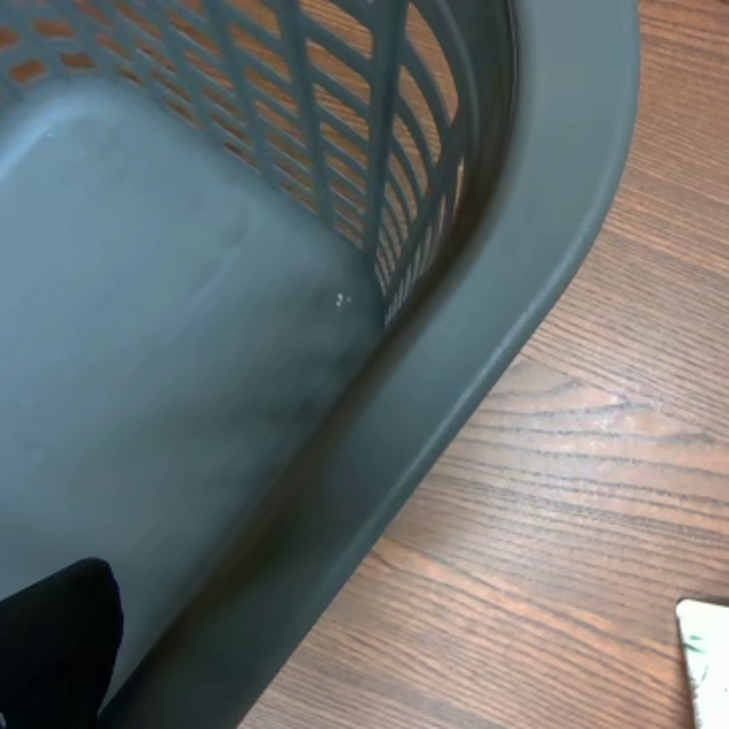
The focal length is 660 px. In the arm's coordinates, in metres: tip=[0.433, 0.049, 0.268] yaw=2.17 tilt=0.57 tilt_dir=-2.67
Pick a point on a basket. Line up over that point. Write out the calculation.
Basket: at (169, 199)
Spot straight below the gripper: (412, 482)
Error right in the image ≈ -0.137 m
Error up in the image ≈ 0.155 m
Image right, in the arm's axes = (cos(yaw), sin(yaw)) = (cos(2.17), sin(2.17)) = (-0.564, 0.826)
Image up, in the arm's axes = (-sin(yaw), cos(yaw)) = (-0.826, -0.564)
Move = error right × image right + error up × image up = -0.137 × (-0.564, 0.826) + 0.155 × (-0.826, -0.564) = (-0.051, -0.201) m
Target = tip + move = (0.433, 0.049) + (-0.051, -0.201) = (0.382, -0.152) m
Distance to move = √((-0.051)² + (-0.201)²) = 0.207 m
Lined up already (within 0.02 m)? 0.207 ≥ 0.02, so no
